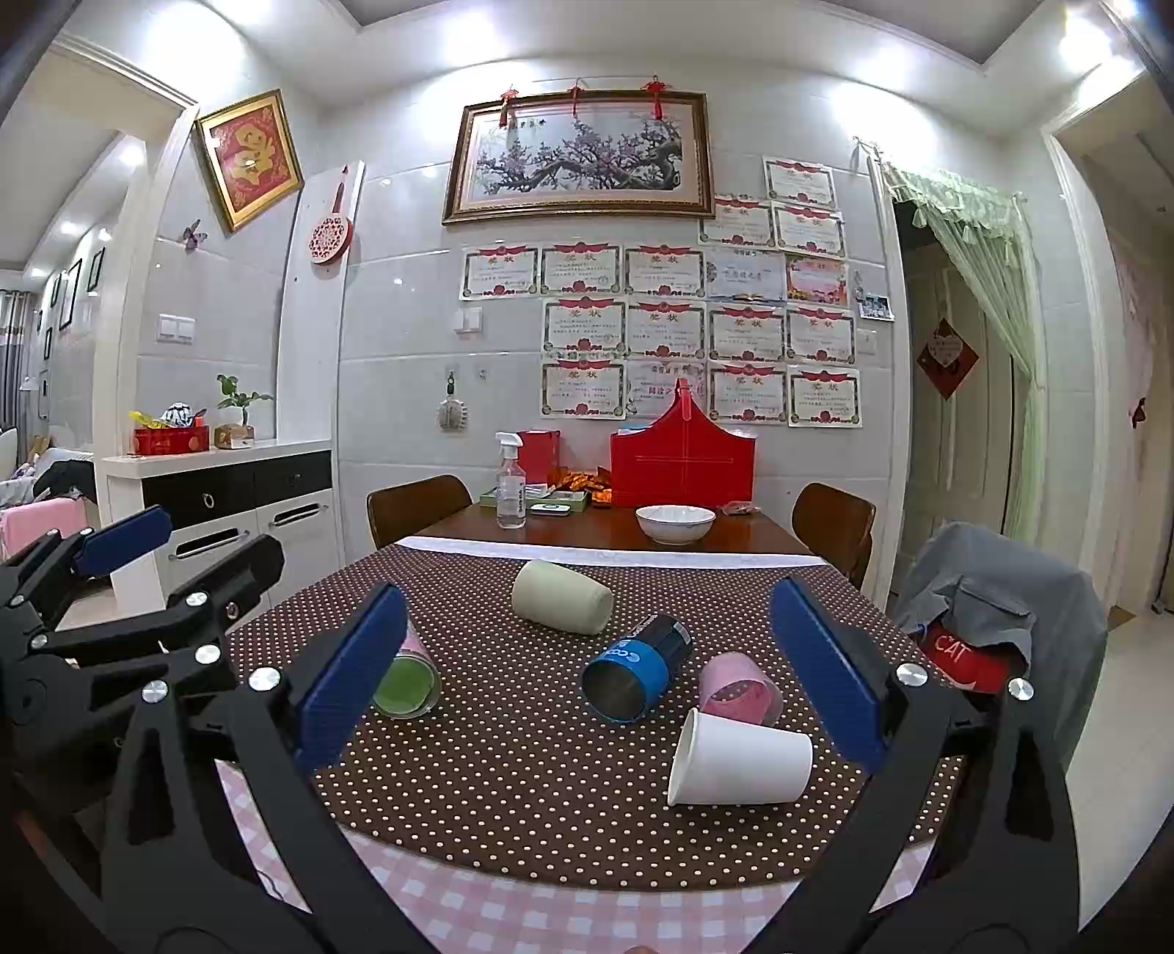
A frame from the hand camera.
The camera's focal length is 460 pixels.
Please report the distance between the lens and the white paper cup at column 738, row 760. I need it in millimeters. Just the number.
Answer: 225
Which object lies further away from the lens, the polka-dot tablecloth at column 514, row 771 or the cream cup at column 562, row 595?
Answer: cream cup
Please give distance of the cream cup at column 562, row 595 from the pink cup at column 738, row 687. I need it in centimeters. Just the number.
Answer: 24.0
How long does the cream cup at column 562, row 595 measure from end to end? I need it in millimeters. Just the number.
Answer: 121
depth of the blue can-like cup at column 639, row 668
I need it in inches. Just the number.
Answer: 13.7
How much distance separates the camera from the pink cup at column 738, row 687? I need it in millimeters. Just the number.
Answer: 323
